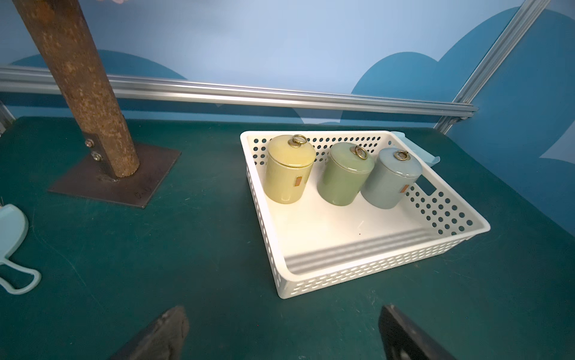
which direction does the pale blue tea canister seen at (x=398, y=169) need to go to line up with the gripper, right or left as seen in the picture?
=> Left
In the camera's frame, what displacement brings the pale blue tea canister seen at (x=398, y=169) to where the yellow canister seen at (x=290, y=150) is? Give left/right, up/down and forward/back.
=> Left 7.1 inches, then up 0.9 inches, then back 1.2 inches
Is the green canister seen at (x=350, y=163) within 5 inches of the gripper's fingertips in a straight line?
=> No
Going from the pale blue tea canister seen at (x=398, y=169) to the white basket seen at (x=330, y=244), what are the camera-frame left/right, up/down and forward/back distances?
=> Left 4.6 inches, then down 4.4 inches, then back 0.7 inches
